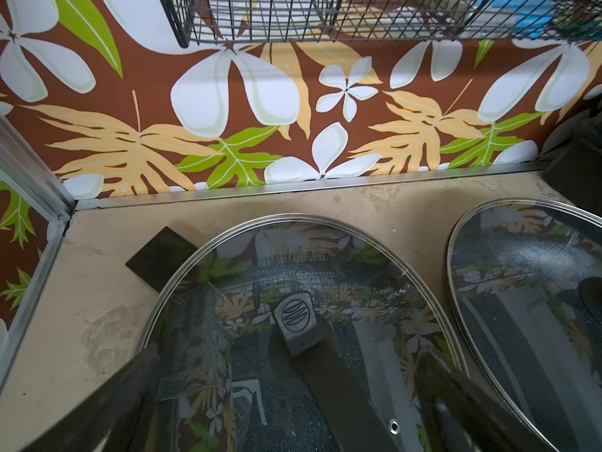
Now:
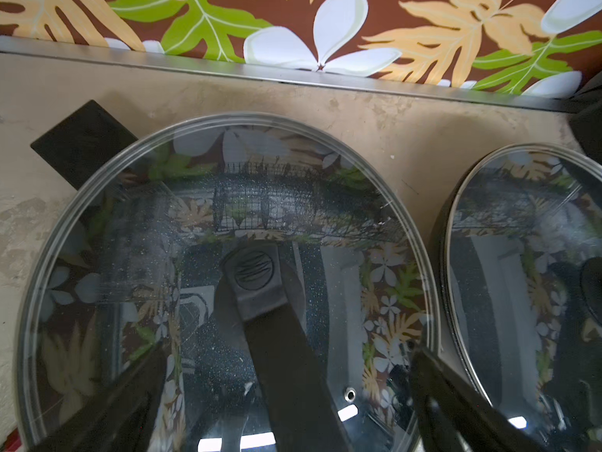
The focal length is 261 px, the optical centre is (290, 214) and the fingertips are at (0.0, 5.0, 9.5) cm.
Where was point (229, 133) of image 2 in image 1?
[259, 234]
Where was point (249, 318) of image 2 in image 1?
[297, 354]
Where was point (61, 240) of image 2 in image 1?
[148, 334]
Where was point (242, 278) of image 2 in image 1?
[287, 322]
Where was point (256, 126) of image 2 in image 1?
[280, 224]
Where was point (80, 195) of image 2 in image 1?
[162, 295]
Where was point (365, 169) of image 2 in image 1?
[374, 243]
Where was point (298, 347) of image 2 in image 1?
[338, 369]
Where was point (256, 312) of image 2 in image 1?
[302, 349]
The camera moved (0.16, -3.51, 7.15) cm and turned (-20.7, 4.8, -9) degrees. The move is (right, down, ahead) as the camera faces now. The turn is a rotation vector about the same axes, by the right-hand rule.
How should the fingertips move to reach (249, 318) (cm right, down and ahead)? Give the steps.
Match in image 1: (297, 354)
Lens distortion: small
With the camera's turn undone = (297, 354) rotated by (20.7, -4.8, 9) degrees = (263, 247)
Shift in y = 247 − 318 = -71 px
Pixels from centre = 247 − 214 = 33 px
Depth = (focal length × move down − pixels from centre × move ahead) ÷ shift = (261 × (-3.51) − 33 × 7.15) ÷ (-71) = (-916.11 − 235.95) ÷ (-71) = -1152.06 ÷ (-71) = 16.2 cm
Right of the camera ≈ -2.6 cm
Down from the camera ≈ 6.0 cm
From the fingertips = (right, down, depth) − fingertips = (-2.6, 6.0, 16.2) − (0.0, 5.0, 9.5) = (-2.6, 1.0, 6.7) cm
Between the fingers? no
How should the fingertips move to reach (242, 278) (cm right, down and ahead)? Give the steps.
Match in image 1: (287, 322)
Lens distortion: small, but non-square pixels can throw off triangulation
Depth ≈ 15.2 cm
Right of the camera ≈ -2.8 cm
Down from the camera ≈ 3.5 cm
From the fingertips = (right, down, depth) − fingertips = (-2.8, 3.5, 15.2) − (0.0, 5.0, 9.5) = (-2.8, -1.5, 5.7) cm
Between the fingers? no
